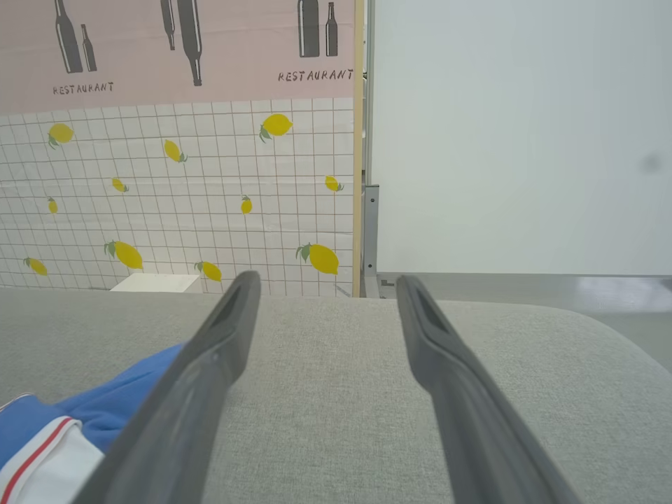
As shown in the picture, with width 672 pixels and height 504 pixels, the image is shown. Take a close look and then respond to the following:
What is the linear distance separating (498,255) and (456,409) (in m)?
1.144

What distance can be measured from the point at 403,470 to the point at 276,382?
0.410 feet

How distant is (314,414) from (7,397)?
272 millimetres

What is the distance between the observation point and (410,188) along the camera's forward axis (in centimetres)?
104.5

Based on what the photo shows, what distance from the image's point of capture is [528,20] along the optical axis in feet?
2.842

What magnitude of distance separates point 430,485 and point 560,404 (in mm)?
142

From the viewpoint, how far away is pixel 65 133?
86.8 cm

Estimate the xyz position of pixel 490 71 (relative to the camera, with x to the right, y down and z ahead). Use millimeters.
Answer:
(402, -472, 913)

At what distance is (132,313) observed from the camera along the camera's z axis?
1.364 ft

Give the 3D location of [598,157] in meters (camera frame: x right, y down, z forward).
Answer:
(0.725, -0.261, 0.980)

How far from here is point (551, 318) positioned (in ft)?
1.404

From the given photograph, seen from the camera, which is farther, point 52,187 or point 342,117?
point 52,187

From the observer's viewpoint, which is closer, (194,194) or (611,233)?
(194,194)

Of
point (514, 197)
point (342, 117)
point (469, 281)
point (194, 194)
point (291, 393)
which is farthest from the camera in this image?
point (469, 281)

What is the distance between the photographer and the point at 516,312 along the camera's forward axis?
437 millimetres

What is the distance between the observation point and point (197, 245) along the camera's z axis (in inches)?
38.39

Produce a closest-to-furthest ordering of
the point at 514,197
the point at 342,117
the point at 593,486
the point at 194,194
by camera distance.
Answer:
the point at 593,486 → the point at 342,117 → the point at 194,194 → the point at 514,197

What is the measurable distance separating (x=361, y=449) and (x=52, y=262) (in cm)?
121.6

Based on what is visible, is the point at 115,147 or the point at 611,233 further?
the point at 611,233

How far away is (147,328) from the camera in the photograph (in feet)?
1.257

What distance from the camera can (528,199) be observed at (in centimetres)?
103.7

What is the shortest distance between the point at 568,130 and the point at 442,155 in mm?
332

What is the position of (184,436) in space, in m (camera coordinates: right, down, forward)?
(-0.028, 0.034, 0.062)
